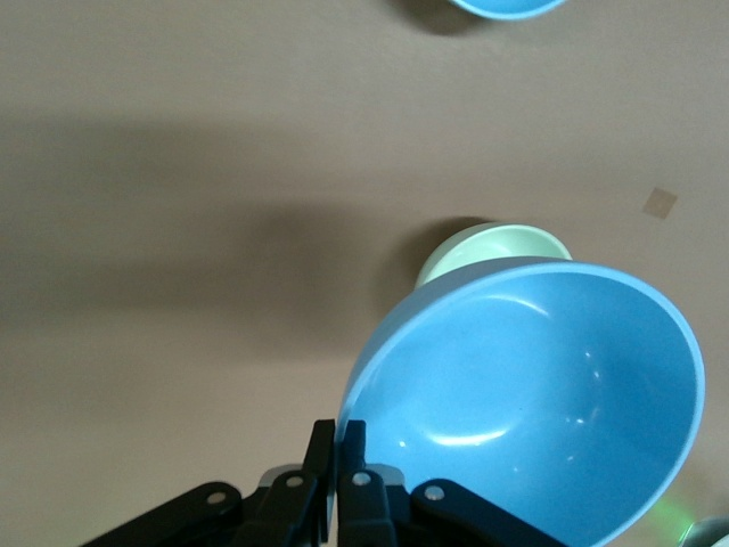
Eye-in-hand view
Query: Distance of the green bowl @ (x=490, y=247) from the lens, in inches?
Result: Roughly 13.9 in
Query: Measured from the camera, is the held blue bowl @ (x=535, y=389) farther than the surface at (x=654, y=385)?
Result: Yes
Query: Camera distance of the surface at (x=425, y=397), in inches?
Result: Roughly 7.7 in
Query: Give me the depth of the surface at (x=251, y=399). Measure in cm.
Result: Roughly 40.8 cm
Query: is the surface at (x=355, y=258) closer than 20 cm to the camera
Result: No
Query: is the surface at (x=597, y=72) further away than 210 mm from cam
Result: Yes
